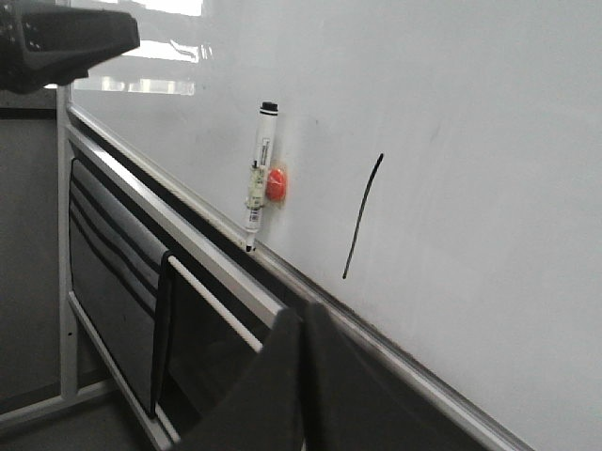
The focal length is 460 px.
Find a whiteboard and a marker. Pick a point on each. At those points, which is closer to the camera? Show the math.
Whiteboard: at (475, 268), depth ≈ 27.4 cm
Marker: at (268, 112), depth ≈ 37.3 cm
Depths: 27.4 < 37.3
Closer to the camera: whiteboard
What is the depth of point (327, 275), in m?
0.373
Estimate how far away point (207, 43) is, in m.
0.474
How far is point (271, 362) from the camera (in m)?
0.084
